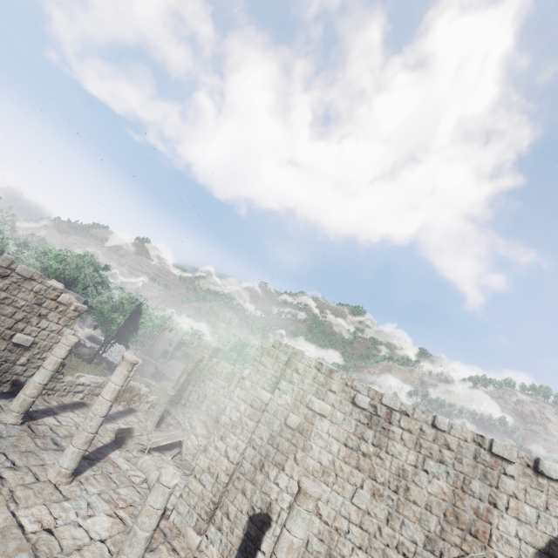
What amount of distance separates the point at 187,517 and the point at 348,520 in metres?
5.15

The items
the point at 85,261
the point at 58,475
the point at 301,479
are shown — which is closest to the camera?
the point at 301,479

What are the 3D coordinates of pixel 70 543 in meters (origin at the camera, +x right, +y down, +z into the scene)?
(-5.03, 6.37, 6.71)

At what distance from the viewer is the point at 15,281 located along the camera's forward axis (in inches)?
437

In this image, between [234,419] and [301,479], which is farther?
[234,419]

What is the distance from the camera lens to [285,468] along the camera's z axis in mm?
9047

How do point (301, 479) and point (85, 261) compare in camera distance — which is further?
point (85, 261)

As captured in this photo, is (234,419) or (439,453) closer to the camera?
(439,453)

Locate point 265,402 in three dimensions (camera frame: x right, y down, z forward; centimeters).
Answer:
(-48, 434, 982)

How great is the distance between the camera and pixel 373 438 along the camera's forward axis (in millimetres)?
8734

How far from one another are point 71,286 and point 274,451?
3480 cm

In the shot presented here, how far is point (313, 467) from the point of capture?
8.84 metres

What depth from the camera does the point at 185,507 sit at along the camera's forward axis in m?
9.25

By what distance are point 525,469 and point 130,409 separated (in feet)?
61.6

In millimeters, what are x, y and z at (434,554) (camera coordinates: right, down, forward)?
(3998, 7090, 7168)

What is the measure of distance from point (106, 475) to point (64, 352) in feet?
15.6

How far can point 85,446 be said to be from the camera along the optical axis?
342 inches

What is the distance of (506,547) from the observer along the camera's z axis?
22.4 feet

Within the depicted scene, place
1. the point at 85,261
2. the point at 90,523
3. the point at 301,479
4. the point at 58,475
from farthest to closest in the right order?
the point at 85,261 > the point at 58,475 > the point at 90,523 > the point at 301,479

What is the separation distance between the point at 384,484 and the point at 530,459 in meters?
3.90

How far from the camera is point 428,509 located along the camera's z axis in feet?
24.9

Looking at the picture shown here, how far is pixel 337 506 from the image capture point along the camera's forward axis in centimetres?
822

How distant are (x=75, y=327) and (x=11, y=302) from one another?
237 feet
